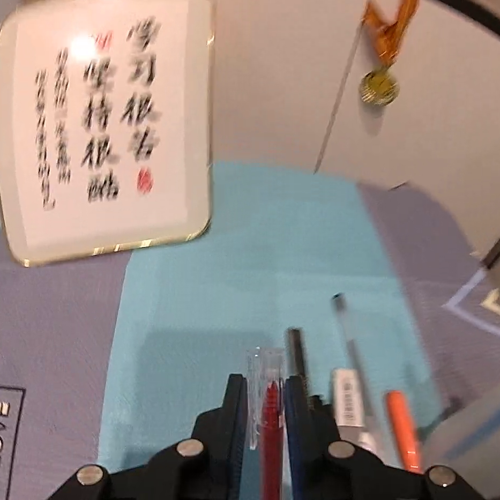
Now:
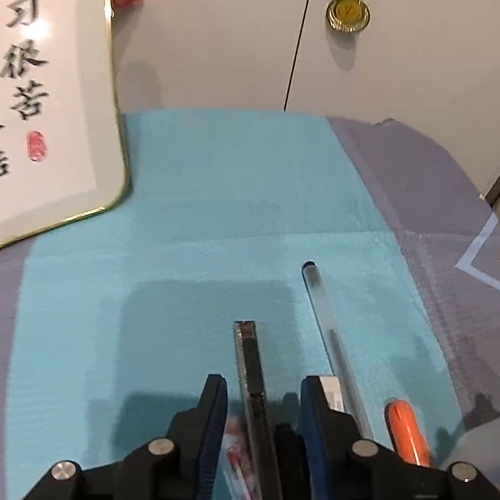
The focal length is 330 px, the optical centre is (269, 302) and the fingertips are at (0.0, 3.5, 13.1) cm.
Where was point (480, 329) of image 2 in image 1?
[459, 352]
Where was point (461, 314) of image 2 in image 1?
[445, 340]
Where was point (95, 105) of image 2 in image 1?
[193, 155]
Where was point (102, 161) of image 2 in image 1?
[193, 201]
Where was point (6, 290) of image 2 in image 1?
[106, 287]
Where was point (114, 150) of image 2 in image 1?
[204, 194]
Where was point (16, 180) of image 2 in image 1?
[123, 204]
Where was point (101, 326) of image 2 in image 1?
[188, 322]
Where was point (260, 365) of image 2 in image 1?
[303, 357]
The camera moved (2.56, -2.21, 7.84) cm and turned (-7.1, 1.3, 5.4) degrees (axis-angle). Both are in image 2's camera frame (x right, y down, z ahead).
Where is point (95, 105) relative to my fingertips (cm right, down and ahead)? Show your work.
Same point in image 1: (193, 155)
Lens distortion: too large to triangulate
Depth by eye: about 15.4 cm
Right of the camera: about -10.7 cm
Down from the camera: about -12.1 cm
From the fingertips = (right, down, depth) - fingertips = (-10.7, -12.1, 15.4) - (0.0, 3.5, 13.1) = (-10.7, -15.6, 2.3) cm
Between the fingers? no
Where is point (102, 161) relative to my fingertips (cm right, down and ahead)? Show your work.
Same point in image 1: (193, 201)
Lens distortion: too large to triangulate
Depth by eye: about 17.6 cm
Right of the camera: about -10.6 cm
Down from the camera: about -9.0 cm
From the fingertips = (right, down, depth) - fingertips = (-10.6, -9.0, 17.6) - (0.0, 3.5, 13.1) = (-10.6, -12.5, 4.5) cm
Between the fingers? no
